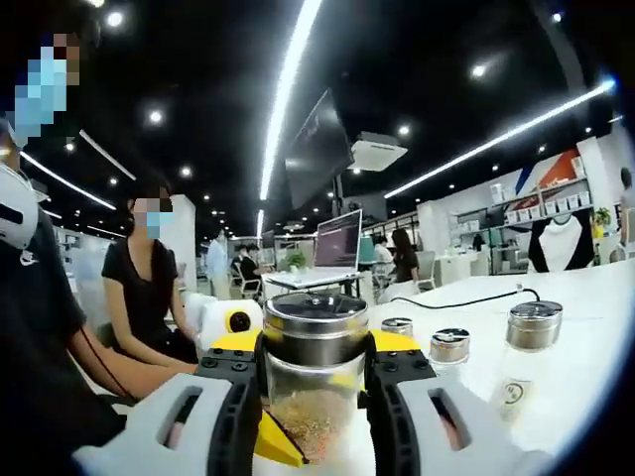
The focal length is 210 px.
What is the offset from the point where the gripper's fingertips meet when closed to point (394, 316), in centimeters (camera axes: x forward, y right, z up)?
(41.3, 21.5, -17.1)

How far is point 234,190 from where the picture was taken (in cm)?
489.1

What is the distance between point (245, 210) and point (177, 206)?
2.321 meters

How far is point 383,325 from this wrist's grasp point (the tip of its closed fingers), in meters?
0.155

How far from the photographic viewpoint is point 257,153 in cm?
345.3

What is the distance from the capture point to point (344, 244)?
0.835 metres

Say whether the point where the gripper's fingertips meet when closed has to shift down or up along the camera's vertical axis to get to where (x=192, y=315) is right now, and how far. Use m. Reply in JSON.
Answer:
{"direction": "down", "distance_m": 0.022}

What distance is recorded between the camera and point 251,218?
20.383ft

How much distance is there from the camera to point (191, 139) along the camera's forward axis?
2.683 metres

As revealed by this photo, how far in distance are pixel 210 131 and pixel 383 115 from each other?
8.586 feet

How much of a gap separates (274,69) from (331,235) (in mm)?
2080

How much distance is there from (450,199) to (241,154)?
5426mm

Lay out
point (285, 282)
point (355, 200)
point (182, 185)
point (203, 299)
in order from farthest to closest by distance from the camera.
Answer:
point (182, 185) > point (355, 200) > point (285, 282) > point (203, 299)

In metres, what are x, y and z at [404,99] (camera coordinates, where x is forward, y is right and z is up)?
(2.232, 1.221, 1.901)

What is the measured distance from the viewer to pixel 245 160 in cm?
362.2

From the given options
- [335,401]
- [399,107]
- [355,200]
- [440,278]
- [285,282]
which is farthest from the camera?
[440,278]

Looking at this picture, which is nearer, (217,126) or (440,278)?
(217,126)

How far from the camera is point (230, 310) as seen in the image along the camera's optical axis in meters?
0.170

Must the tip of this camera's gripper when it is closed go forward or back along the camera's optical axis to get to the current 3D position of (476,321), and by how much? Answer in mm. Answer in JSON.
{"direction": "forward", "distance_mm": 218}

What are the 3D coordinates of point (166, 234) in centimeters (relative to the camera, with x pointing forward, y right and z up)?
(368.3, -320.8, 7.0)

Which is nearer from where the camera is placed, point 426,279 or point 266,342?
point 266,342

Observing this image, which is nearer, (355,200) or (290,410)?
(290,410)

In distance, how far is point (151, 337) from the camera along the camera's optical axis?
0.512 metres

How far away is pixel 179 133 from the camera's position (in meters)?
2.452

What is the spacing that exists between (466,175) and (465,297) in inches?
220.71

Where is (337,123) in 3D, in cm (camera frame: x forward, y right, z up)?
(66.8, 8.0, 40.9)

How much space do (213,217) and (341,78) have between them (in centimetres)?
557.4
